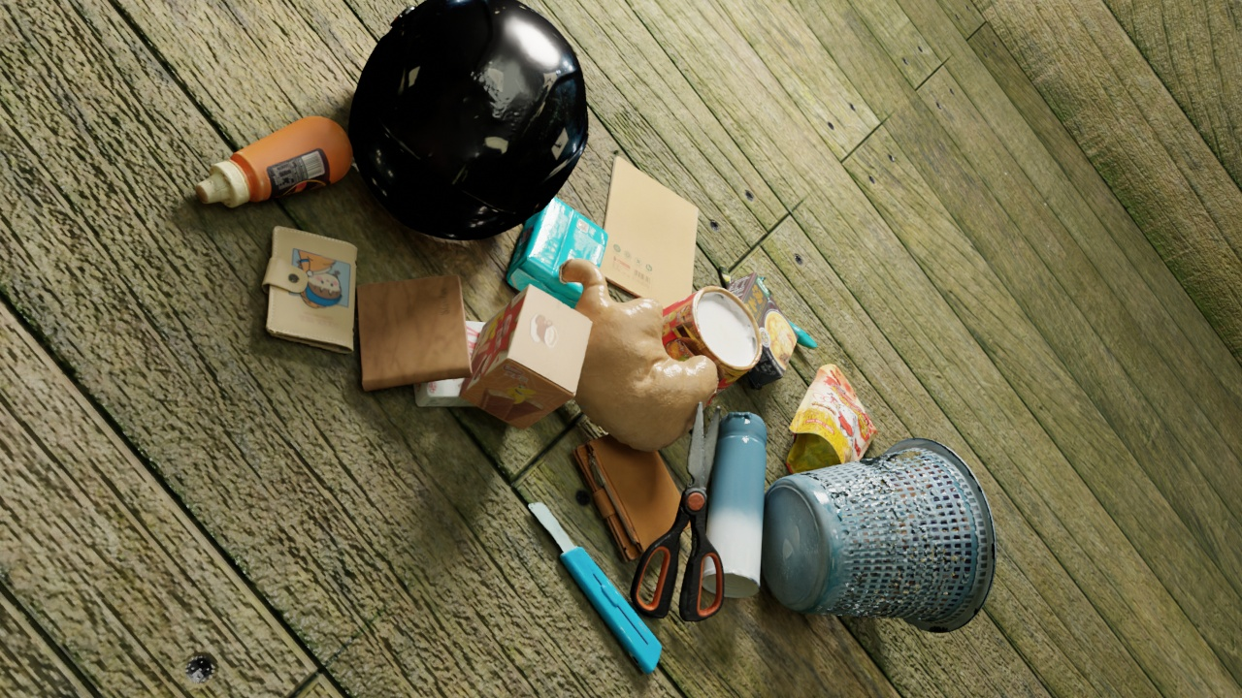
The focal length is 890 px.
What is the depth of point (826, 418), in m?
1.17
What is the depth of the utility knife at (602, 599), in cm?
88.1
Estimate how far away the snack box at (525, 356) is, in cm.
86.1
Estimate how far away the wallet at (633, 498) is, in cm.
95.5
